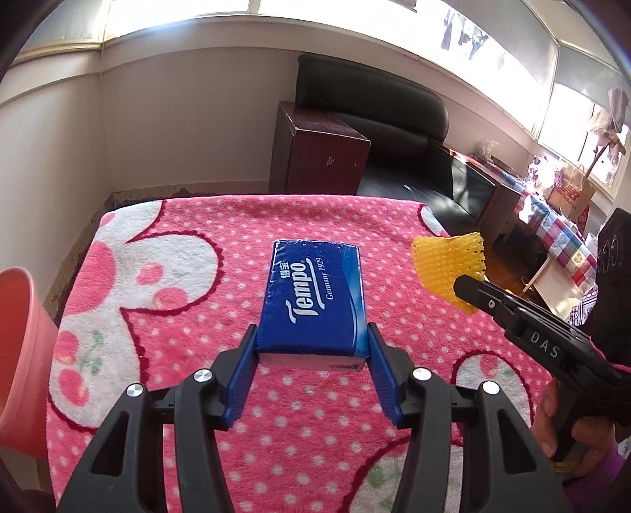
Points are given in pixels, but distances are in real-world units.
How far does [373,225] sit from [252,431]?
0.946 feet

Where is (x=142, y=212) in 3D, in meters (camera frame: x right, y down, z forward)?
(-0.221, -0.072, 0.251)

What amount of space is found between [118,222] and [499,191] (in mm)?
1046

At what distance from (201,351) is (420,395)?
15.9 cm

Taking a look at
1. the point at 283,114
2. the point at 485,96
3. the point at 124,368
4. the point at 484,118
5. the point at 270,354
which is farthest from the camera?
the point at 484,118

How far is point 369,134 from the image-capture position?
3.015ft

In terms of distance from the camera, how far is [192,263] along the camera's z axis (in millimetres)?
227

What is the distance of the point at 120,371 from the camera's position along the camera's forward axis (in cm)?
13.2

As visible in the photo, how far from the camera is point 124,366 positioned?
0.447 feet

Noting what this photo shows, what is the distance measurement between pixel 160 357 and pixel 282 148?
66.0 centimetres

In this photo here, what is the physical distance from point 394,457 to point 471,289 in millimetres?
137

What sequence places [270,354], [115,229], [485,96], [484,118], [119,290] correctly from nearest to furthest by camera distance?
[270,354]
[119,290]
[115,229]
[485,96]
[484,118]

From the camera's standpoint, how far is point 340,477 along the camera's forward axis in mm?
115

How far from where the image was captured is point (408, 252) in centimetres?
30.7

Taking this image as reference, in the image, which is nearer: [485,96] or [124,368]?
[124,368]

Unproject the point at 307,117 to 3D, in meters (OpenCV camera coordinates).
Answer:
(-0.021, -0.453, 0.632)

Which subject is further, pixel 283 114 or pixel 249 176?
pixel 249 176

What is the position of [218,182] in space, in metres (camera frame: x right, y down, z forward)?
(-0.530, -0.476, 1.219)

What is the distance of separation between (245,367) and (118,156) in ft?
4.77

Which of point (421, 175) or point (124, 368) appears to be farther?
point (421, 175)

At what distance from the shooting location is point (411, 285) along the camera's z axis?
0.864 ft

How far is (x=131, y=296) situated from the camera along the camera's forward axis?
7.11 inches

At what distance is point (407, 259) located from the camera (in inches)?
11.72
